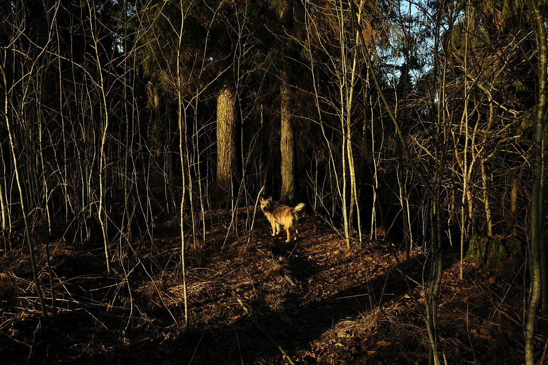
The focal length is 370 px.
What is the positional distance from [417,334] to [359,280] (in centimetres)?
184

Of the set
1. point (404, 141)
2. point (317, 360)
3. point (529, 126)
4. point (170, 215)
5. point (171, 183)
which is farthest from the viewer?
point (170, 215)

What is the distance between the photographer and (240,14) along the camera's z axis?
8.62 m

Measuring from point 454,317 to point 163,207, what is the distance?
7.40m

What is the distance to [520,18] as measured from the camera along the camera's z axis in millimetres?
2725

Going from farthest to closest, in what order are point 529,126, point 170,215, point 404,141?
point 170,215
point 529,126
point 404,141

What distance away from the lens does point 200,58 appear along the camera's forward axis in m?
9.72

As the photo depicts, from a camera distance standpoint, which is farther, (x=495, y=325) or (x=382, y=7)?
(x=382, y=7)

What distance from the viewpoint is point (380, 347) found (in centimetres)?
429

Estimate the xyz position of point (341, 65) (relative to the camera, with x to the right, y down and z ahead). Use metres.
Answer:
(1.29, -2.21, 7.00)

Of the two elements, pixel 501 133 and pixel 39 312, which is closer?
pixel 39 312

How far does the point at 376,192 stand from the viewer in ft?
7.32

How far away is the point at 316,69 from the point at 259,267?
415 cm

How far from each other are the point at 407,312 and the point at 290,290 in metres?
1.84

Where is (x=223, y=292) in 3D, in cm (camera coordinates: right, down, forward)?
(-76, 167, 559)

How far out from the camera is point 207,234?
26.1 ft

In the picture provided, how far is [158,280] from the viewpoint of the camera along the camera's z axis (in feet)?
18.4

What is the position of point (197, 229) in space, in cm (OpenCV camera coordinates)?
(-157, 97, 764)

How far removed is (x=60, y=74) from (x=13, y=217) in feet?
11.0

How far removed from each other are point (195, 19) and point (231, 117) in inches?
112

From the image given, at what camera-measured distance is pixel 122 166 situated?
9586 mm

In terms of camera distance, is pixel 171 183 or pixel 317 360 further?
pixel 171 183

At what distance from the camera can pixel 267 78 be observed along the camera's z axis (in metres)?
10.4
